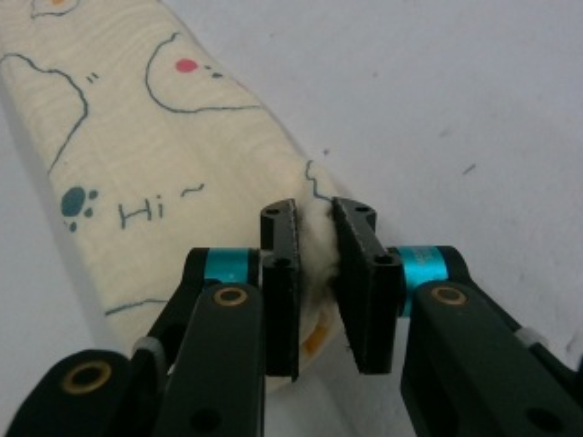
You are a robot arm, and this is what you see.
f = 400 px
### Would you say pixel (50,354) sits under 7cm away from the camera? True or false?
false

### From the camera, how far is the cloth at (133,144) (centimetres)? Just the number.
12.8

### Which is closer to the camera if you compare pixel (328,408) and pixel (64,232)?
pixel (328,408)

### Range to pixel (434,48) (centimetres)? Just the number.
14.1

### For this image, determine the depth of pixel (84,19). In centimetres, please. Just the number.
17.0

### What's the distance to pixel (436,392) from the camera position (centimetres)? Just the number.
6.3

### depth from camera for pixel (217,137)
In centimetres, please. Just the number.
12.2

